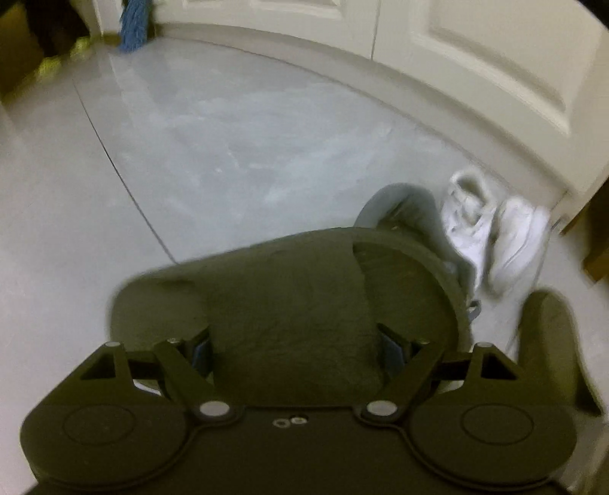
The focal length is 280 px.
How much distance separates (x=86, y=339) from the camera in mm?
263

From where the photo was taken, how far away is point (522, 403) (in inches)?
1.96

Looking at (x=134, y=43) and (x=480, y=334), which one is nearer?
(x=480, y=334)

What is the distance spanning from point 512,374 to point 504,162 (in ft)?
1.13

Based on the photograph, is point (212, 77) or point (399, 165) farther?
point (212, 77)

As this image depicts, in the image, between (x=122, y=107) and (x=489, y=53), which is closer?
(x=489, y=53)

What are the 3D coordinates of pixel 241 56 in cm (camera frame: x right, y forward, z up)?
(-13.8, 54.9, 49.8)

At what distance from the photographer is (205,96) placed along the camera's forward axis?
1.552 feet

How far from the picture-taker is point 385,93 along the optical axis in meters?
0.37

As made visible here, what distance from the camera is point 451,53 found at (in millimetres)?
236

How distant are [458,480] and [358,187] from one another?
14.22 inches

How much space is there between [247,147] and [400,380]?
399mm

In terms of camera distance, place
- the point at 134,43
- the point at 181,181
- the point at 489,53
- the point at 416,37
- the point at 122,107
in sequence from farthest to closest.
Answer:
the point at 134,43 > the point at 122,107 > the point at 181,181 > the point at 416,37 > the point at 489,53

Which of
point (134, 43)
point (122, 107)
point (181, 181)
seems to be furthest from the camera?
point (134, 43)

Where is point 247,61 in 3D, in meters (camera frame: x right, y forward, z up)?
(-0.119, 0.537, 0.467)

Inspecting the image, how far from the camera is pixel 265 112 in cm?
44.2

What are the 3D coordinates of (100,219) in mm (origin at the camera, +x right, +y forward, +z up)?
(-290, 341, 62)

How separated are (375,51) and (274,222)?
28.7 cm

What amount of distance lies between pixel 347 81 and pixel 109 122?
491 millimetres

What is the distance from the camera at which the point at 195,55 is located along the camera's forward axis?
1.874 feet

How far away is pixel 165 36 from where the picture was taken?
0.67 m

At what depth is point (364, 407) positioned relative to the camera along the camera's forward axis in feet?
0.20

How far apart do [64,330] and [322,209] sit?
1.224 ft
